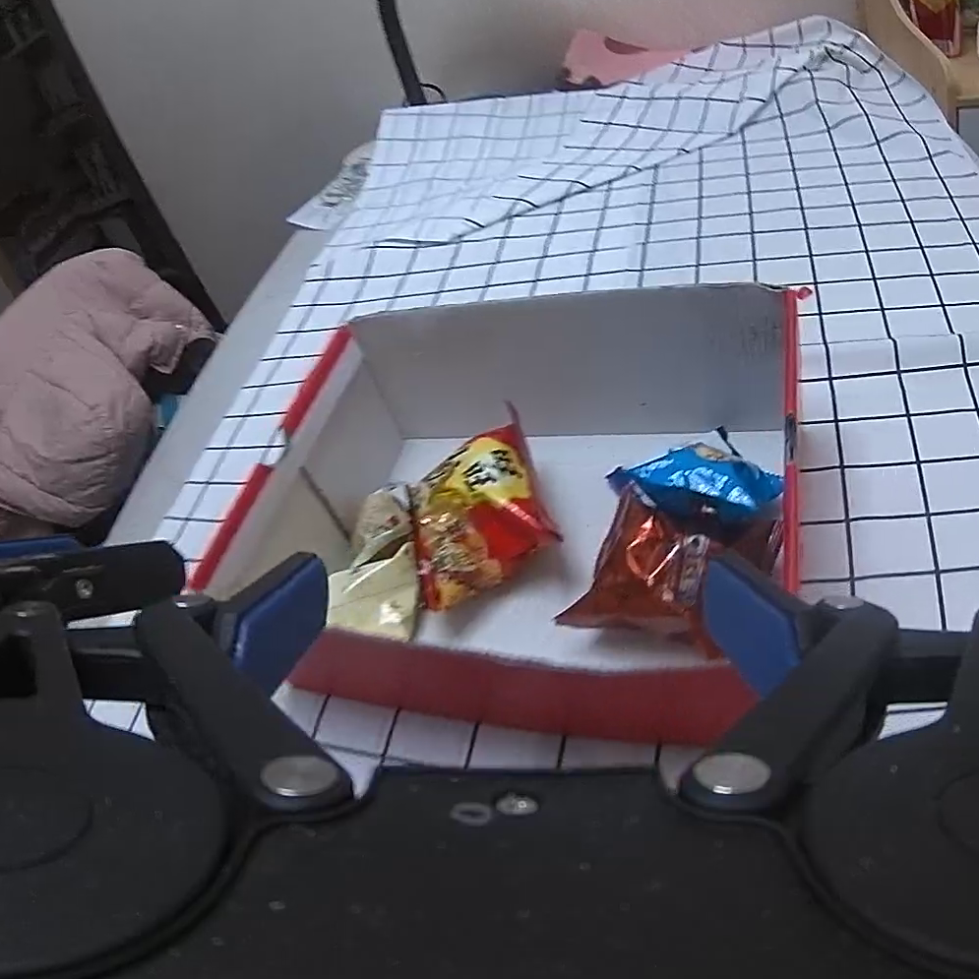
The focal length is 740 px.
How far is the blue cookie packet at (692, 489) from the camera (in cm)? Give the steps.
Physical size ~ 3.8 cm
Endpoints: (682, 520), (708, 445)
Apparent size = sqrt((708 - 682)**2 + (520 - 445)**2) = 79 px
Depth = focal length * physical size / apparent size = 740 * 3.8 / 79 = 35.6 cm
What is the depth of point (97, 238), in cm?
306.5
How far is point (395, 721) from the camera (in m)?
0.365
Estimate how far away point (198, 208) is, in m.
1.264
